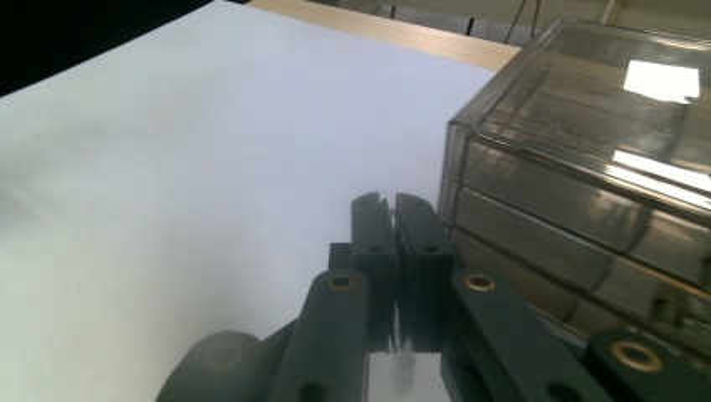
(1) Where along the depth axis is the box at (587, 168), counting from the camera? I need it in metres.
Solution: 0.133 metres
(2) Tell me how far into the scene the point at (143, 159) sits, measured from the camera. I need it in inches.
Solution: 12.8 inches
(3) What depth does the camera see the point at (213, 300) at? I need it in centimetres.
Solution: 22.5 centimetres
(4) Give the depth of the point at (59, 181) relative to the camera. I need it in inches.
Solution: 12.4 inches
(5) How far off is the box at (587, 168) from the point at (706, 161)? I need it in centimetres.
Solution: 4.2 centimetres
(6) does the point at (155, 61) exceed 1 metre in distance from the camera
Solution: nope
